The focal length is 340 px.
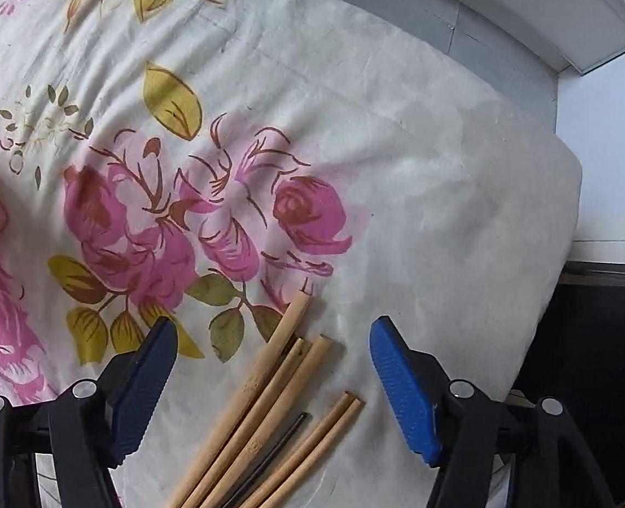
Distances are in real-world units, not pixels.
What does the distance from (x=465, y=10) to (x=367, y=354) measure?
68.2cm

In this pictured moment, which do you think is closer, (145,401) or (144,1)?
(145,401)

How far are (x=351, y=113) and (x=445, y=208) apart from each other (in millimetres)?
65

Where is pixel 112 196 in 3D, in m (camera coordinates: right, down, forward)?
(-0.097, -0.028, 0.142)

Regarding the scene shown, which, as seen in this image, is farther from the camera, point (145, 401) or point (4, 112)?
point (4, 112)

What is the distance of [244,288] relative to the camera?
0.492 ft

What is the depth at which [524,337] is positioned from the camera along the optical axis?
0.168 m

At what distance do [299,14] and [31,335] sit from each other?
23.4 cm

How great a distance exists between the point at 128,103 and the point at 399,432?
0.224m

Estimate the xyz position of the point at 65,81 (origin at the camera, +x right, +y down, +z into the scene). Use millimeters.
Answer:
(-138, -98, 135)

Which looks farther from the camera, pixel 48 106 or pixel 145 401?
pixel 48 106

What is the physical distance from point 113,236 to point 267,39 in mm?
126

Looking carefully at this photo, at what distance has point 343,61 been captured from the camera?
0.493 feet

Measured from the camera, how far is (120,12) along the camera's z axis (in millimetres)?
135

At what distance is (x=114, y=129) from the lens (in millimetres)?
140

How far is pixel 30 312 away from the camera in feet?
0.453

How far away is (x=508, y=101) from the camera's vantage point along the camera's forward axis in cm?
16.1

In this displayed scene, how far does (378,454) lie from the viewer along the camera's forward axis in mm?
160

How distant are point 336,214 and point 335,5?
0.118 metres

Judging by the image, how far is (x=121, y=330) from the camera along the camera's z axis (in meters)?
0.145

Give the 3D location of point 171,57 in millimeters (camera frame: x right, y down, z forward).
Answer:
(-70, -101, 141)
